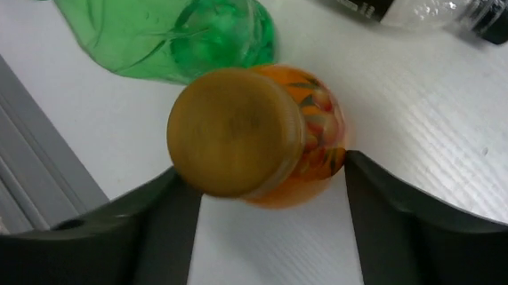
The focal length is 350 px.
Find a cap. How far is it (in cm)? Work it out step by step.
Location: (237, 128)
Edges: (167, 133), (304, 133)
Size in the image = 304 - 167 = 137 px
Real size ~ 4.1 cm
Depth = focal length * real size / size in the image = 350 * 4.1 / 137 = 10.5 cm
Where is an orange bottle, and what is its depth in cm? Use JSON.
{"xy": [257, 135], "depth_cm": 9.9}
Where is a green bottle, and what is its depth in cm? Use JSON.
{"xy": [152, 5], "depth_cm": 11.2}
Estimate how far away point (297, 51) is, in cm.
21.8
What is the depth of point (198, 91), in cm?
10.4
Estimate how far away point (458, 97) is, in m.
0.193
